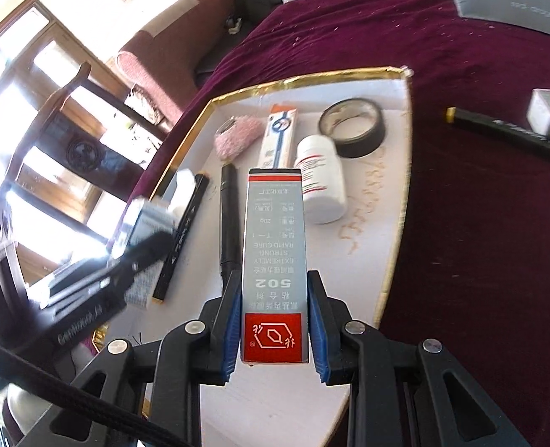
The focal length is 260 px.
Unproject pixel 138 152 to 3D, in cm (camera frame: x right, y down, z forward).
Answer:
(-107.0, -54.7, 178.0)

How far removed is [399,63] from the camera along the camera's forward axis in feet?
0.742

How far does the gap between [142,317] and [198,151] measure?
0.642 ft

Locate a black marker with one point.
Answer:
[517, 135]

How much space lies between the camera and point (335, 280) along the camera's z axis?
0.165 metres

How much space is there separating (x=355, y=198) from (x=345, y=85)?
0.108 m

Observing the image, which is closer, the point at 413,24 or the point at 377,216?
the point at 377,216

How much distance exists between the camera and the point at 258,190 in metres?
0.124

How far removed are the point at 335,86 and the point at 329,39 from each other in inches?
7.34

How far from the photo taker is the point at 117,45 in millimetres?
1913

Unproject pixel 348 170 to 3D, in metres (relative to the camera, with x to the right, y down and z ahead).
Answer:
(0.058, -0.042, 0.197)

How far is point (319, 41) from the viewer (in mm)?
321

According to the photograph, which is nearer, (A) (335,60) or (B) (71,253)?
(A) (335,60)

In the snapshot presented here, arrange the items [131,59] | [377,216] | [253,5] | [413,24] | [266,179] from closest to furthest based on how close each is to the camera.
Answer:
[266,179], [377,216], [413,24], [131,59], [253,5]

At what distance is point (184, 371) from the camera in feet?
0.199

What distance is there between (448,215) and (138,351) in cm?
18.4

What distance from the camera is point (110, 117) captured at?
236.4cm

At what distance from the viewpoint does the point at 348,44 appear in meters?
0.285
